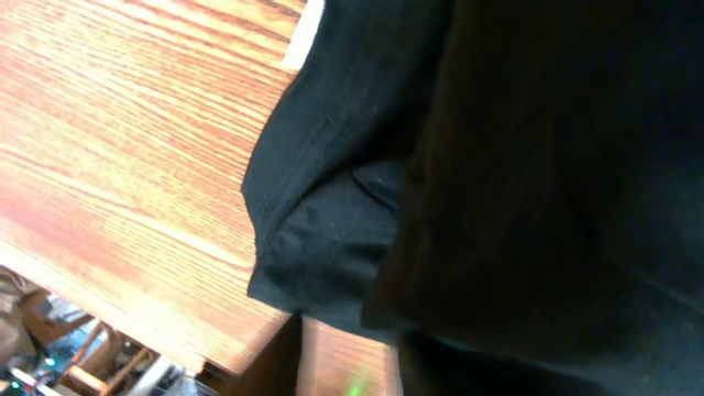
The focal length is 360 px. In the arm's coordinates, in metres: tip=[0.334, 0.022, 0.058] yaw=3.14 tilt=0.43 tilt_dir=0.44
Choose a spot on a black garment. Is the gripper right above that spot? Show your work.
Black garment: at (528, 165)
Where the gripper would land: (405, 210)
Offset right in the picture ~ 0.037 m
Offset up in the picture ~ 0.025 m
Picture right, in the arm's axes = (cos(yaw), sin(yaw)) = (cos(3.14), sin(3.14)) = (-1.000, 0.002)
Picture up, in the arm's axes = (-sin(yaw), cos(yaw)) = (-0.002, -1.000)
Move = offset right * picture right + offset up * picture up = 0.037 * (-1.000, 0.002) + 0.025 * (-0.002, -1.000) = (-0.037, -0.025) m
Target = tip + move = (0.334, 0.022) + (-0.037, -0.025) = (0.297, -0.003) m
Length of the move = sqrt((-0.037)**2 + (-0.025)**2) = 0.045 m
Lined up (within 0.02 m)? 0.045 >= 0.02, so no
